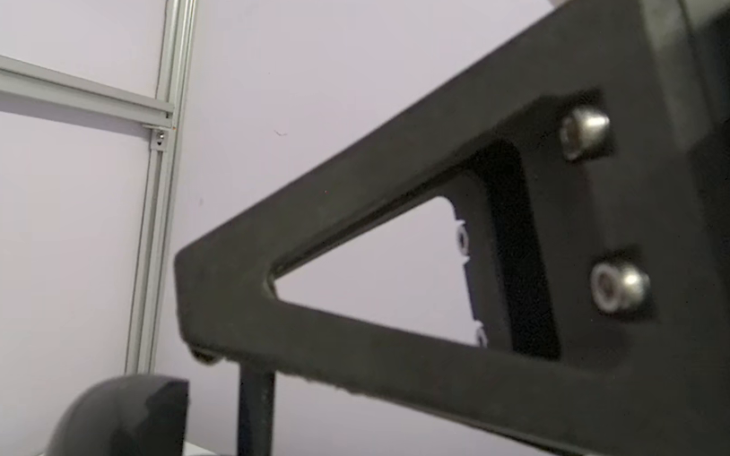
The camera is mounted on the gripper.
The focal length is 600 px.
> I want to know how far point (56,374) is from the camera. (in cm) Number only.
66.1
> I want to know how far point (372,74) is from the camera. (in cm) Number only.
74.1
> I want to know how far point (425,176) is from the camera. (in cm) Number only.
10.2
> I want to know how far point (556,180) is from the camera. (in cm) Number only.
10.5
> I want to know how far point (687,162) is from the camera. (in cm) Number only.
9.1
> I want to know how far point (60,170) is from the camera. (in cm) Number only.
61.3
